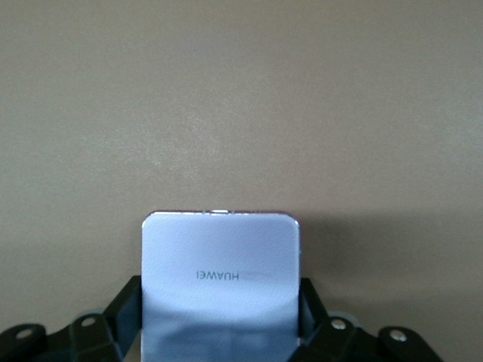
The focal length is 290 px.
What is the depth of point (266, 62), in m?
0.156
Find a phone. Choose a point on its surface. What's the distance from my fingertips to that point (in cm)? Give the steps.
Where the fingertips would meet: at (224, 288), depth ~ 16.4 cm
Phone: at (220, 269), depth ~ 13.2 cm
Forward = object depth - fingertip depth = 13.2 - 16.4 = -3.2 cm
Right of the fingertips ~ 0.1 cm
Down from the fingertips ~ -2.0 cm
Distance = sqrt(forward**2 + right**2 + down**2) = sqrt((-3.2)**2 + 0.1**2 + (-2.0)**2) = 3.8 cm
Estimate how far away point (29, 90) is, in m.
0.160
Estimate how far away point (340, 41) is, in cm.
15.5
